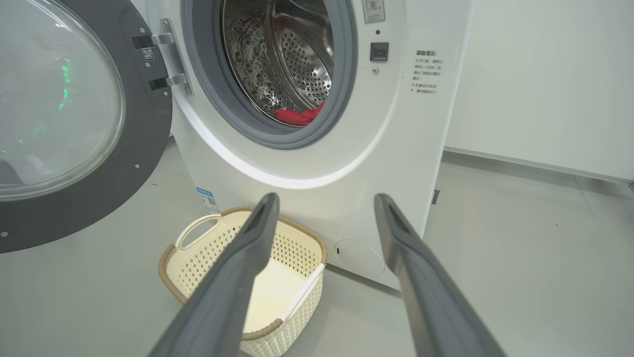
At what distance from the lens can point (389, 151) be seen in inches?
13.36

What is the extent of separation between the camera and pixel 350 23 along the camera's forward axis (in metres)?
0.291

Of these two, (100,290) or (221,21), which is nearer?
(221,21)

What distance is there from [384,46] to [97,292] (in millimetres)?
760

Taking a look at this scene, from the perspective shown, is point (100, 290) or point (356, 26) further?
point (100, 290)

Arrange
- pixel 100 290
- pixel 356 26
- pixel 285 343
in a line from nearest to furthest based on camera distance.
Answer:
pixel 356 26, pixel 285 343, pixel 100 290

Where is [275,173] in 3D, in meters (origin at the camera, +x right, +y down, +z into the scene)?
(-0.080, -0.049, 0.486)

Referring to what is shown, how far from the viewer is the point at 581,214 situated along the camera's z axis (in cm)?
63.5

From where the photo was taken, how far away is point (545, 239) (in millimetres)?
581

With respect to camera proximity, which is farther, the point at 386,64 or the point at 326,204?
the point at 326,204

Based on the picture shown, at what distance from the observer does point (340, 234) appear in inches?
18.78

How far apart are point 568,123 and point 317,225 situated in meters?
0.765

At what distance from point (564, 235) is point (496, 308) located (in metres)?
0.329

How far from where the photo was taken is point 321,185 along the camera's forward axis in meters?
0.429

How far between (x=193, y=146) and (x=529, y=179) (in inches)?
40.02

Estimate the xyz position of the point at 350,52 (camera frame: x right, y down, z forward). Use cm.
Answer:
(4.5, -18.5, 30.6)

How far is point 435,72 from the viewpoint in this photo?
0.266 meters

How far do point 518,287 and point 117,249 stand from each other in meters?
0.991

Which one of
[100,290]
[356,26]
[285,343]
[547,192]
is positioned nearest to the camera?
[356,26]

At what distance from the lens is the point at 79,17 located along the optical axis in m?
0.328

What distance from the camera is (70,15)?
0.320 metres

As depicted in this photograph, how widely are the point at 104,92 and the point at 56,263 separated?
0.560 meters

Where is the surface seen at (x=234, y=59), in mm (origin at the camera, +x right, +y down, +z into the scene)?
(-167, -283, 493)
